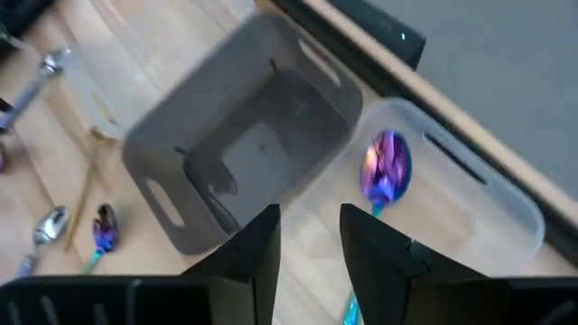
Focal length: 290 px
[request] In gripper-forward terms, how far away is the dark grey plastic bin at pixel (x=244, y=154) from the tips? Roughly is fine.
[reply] 21 cm from the fingertips.
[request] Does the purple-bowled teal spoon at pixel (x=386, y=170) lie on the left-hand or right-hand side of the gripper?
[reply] Right, as far as I can tell.
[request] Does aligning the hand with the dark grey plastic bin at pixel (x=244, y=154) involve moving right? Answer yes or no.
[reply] No
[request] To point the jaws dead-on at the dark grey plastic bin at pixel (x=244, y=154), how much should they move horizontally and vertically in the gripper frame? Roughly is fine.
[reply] To line the gripper up with the dark grey plastic bin at pixel (x=244, y=154) in its own frame, it should move 6 cm to the left and 5 cm down.
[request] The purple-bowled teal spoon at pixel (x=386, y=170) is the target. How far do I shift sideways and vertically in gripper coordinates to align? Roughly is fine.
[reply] You'd move 7 cm to the right and 4 cm down.
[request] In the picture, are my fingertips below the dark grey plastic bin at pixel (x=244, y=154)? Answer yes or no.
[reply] Yes.
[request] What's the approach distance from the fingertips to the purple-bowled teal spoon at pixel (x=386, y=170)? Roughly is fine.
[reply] 14 cm in the pointing direction.
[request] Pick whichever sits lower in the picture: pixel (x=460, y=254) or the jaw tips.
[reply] In the picture, pixel (x=460, y=254) appears lower than the jaw tips.
